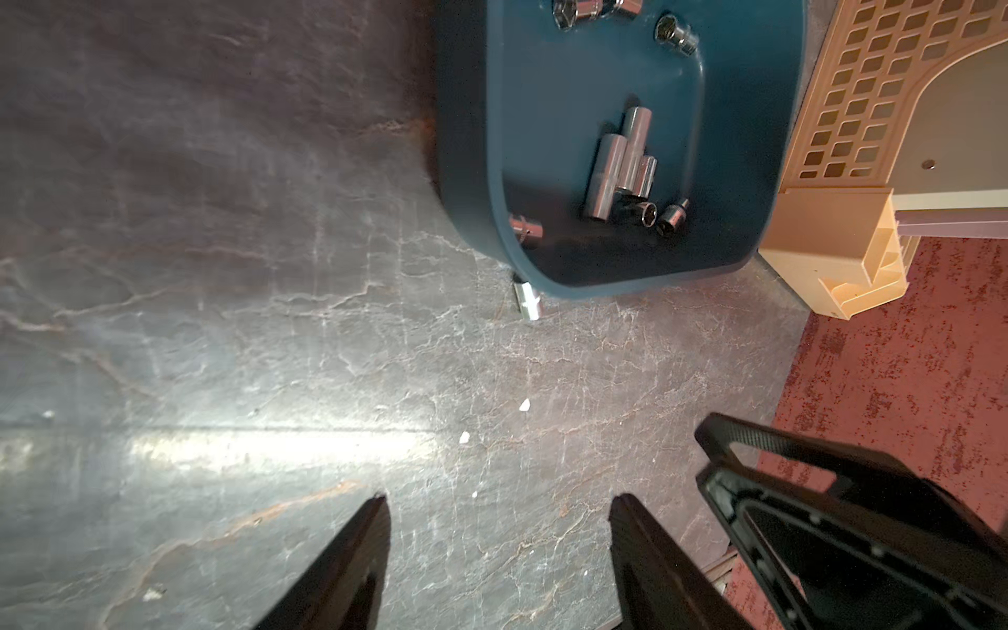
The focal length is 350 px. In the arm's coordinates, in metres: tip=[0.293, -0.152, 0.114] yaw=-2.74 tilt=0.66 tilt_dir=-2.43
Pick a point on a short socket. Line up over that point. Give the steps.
Short socket: at (673, 33)
Spot straight below the gripper: (375, 372)
Offset right in the image ≈ 0.199 m
Offset up in the image ≈ 0.173 m
Image right, in the arm's axes = (cos(yaw), sin(yaw)) = (cos(-2.74), sin(-2.74)) = (-0.920, -0.391)
Image up, in the arm's axes = (-sin(yaw), cos(yaw)) = (0.391, -0.920)
Move = offset right × image right + offset up × image up = 0.199 × (-0.920, -0.391) + 0.173 × (0.391, -0.920) = (-0.115, -0.237) m
Goal = tip + move = (0.293, -0.152) + (-0.115, -0.237) = (0.178, -0.389) m
Distance to move = √((-0.115)² + (-0.237)²) = 0.263 m
Lined up before the move (within 0.02 m)? 0.263 ≥ 0.02, so no
